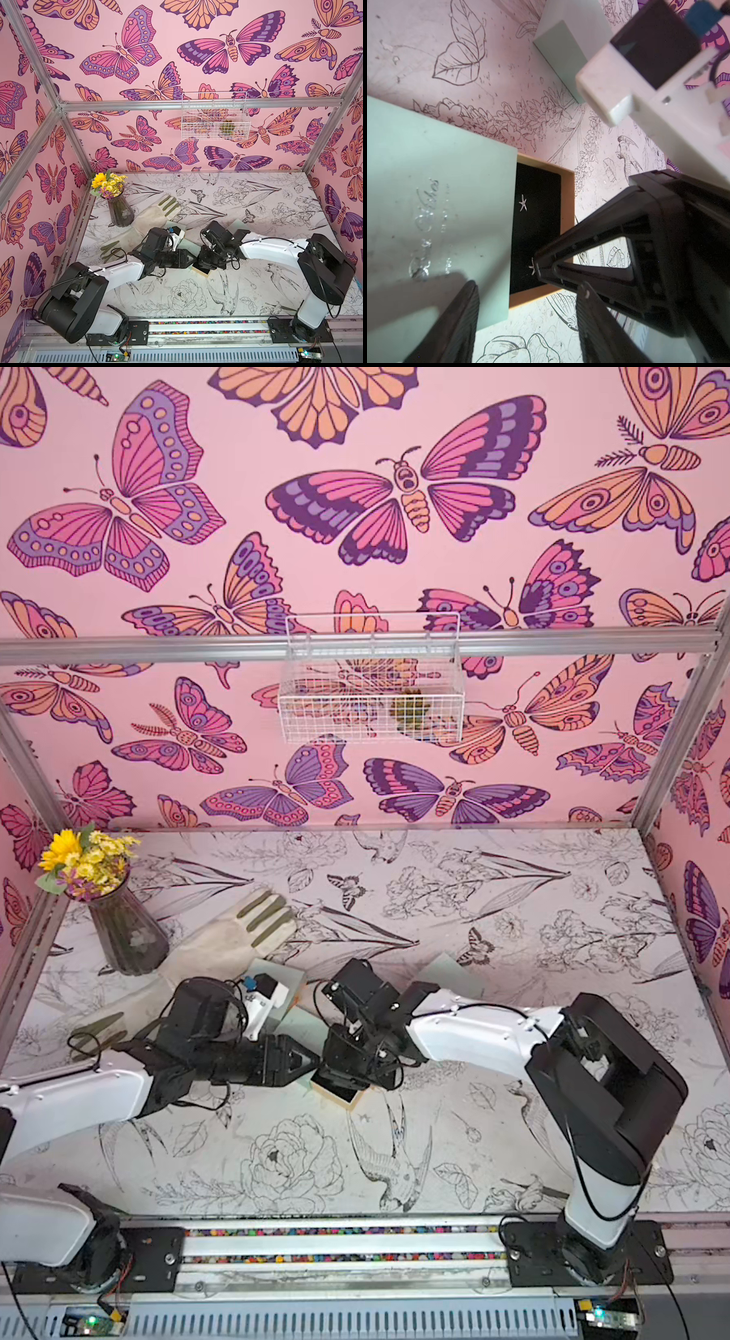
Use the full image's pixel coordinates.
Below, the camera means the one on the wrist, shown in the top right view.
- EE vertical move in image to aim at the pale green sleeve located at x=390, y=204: up
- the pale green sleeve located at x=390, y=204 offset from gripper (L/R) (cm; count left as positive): 5
